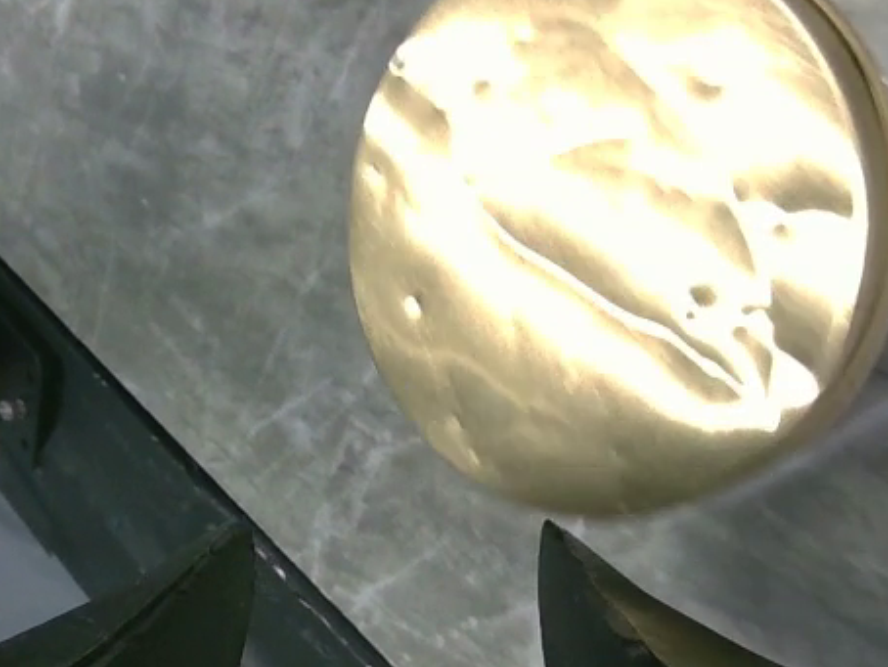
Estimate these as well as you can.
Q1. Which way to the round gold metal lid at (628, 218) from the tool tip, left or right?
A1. right

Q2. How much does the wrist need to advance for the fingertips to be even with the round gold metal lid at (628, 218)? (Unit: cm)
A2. 0.8 cm

